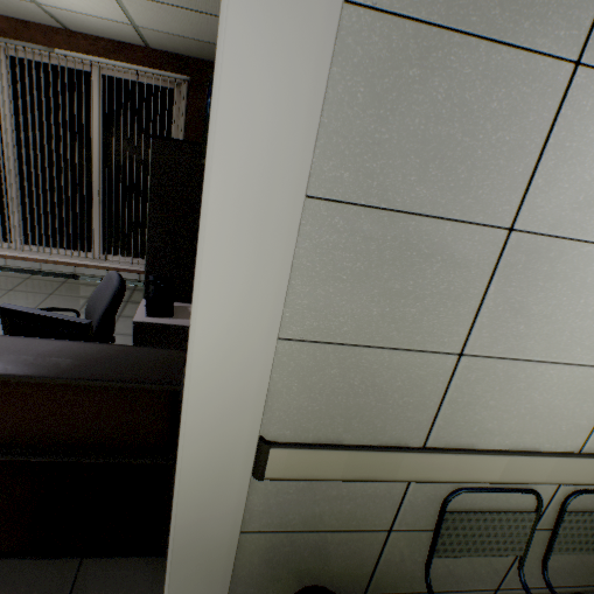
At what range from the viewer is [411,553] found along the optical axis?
191 centimetres

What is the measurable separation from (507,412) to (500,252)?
29.1 inches

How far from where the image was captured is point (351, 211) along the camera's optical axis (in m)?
1.20

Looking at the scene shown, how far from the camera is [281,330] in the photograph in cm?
130

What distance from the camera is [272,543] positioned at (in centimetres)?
169

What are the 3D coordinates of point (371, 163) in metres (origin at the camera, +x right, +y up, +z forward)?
(0.22, 0.40, 1.16)

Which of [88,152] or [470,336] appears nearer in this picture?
[470,336]

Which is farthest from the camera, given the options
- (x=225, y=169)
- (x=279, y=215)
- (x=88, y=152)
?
(x=88, y=152)

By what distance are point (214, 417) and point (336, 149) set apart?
0.99 metres

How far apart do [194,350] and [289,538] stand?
1.10 meters

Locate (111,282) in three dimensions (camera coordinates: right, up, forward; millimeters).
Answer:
(-1398, 103, 2700)

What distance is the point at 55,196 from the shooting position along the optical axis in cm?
522

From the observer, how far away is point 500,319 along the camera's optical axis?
1.47 m

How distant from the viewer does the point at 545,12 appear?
3.63 feet

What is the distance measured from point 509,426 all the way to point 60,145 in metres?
6.35

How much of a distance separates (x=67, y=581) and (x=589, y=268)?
2.79 metres

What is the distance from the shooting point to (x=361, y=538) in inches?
70.5

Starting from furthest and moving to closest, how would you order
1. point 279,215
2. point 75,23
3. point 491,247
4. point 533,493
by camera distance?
point 75,23
point 533,493
point 491,247
point 279,215

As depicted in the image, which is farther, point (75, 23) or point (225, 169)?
point (75, 23)

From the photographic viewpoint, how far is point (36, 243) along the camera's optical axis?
5395 mm

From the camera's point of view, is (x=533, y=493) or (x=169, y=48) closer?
(x=533, y=493)

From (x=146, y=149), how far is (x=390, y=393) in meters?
5.52

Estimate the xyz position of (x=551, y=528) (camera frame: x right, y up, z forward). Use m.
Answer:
(1.33, -1.22, 2.05)
